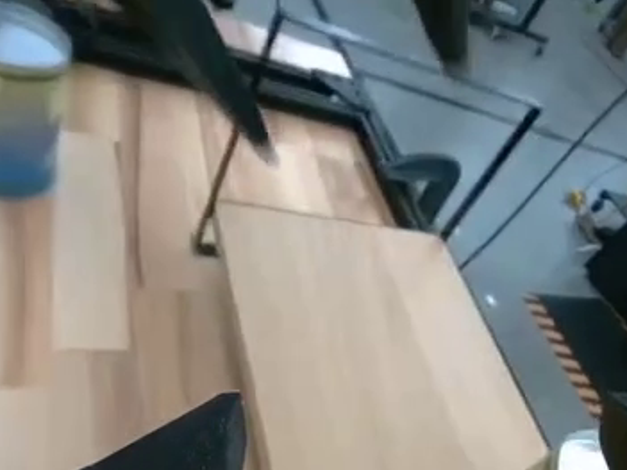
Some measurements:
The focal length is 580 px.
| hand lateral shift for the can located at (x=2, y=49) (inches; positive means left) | 8.6 |
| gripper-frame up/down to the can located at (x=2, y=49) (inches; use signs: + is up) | 3.2 |
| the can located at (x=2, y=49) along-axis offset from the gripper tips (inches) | 10.0 |
